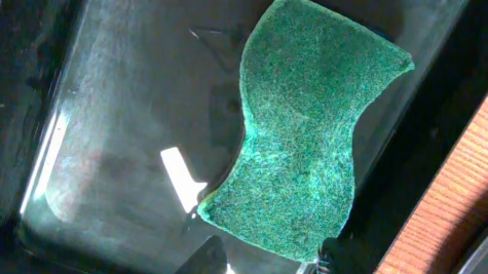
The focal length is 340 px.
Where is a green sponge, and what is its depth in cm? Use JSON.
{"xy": [318, 65], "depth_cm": 14.1}
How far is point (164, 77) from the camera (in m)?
0.170
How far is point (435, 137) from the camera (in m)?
0.156
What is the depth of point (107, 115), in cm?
17.3
